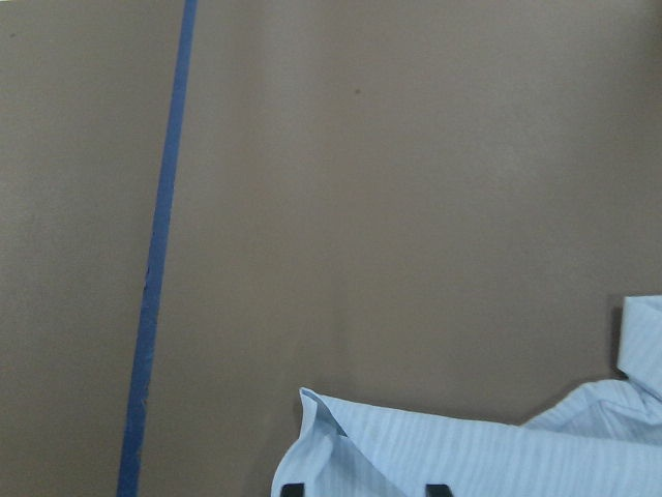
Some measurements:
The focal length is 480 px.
(1) Which of the spot at pixel x=171, y=176 and the spot at pixel x=404, y=396 is the camera farther from?
Solution: spot at pixel x=171, y=176
(2) What's the depth of the spot at pixel x=318, y=427 in this frame, in m? Number only.
Solution: 0.228
(3) Say whether the spot at pixel x=336, y=279 sits closer to the lens than the spot at pixel x=587, y=34 does.
Solution: yes
(4) Give the depth of the spot at pixel x=419, y=426 relative to the camera. (Unit: m) Number only.
Solution: 0.222
(5) What distance is the spot at pixel x=31, y=475 from the camera at, in m? Number only.
Solution: 0.231
